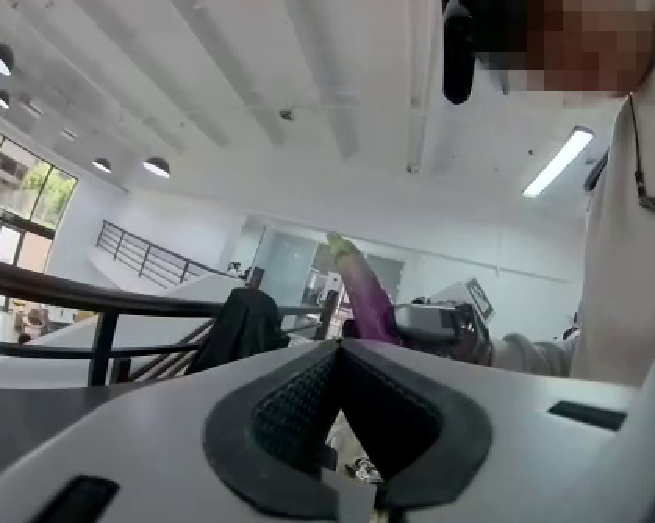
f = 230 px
Query: What's the depth of the surface at (316, 269) in this frame, in feet?
Result: 17.9
Query: Locate an eggplant and estimate the distance from the camera (feet).
Result: (361, 292), 0.8ft
Query: Could you estimate how far the surface at (225, 17) is from the camera, in feet?
Result: 5.7
